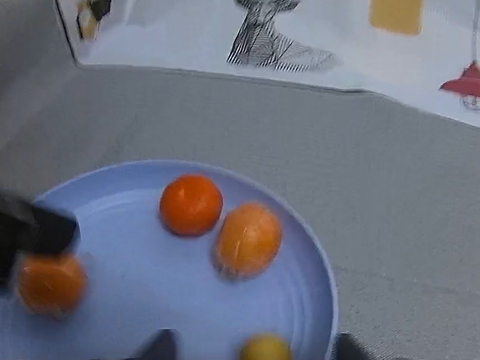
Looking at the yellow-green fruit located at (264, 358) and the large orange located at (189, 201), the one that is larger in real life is the large orange.
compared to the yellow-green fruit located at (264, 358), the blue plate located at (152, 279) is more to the left in this shot.
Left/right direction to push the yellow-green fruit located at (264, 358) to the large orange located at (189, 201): left.
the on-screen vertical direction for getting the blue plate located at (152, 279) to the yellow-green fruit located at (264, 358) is down
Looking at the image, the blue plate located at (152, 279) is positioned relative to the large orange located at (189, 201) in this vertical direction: down.
